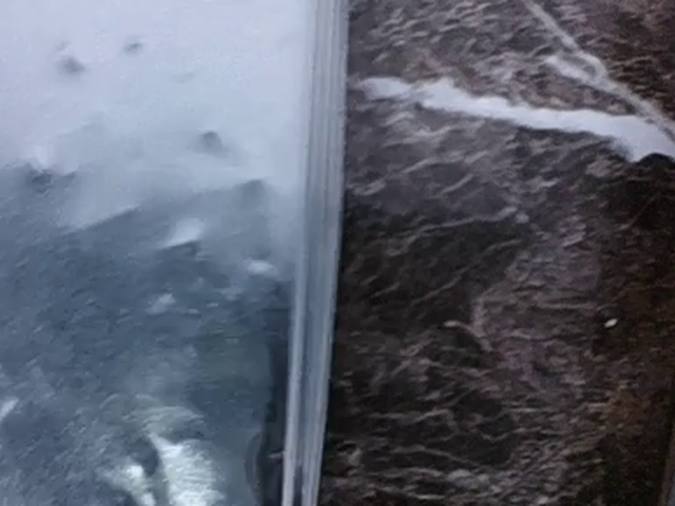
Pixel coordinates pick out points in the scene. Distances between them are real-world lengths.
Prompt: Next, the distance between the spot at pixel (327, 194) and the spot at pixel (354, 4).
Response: It's about 1.6 inches.

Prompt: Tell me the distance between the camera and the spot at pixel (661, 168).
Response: Looks like 4.2 inches.

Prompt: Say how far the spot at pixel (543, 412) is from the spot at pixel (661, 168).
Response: About 2.1 inches.

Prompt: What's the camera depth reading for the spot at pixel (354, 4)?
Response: About 4.4 inches.

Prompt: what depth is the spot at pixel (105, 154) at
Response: That's 4.1 inches.

